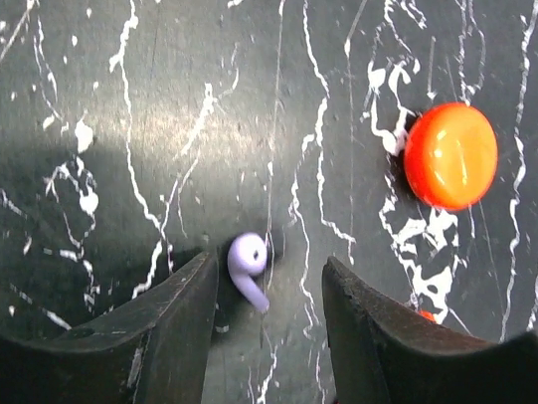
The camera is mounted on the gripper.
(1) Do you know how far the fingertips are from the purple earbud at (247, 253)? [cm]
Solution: 0.9 cm.
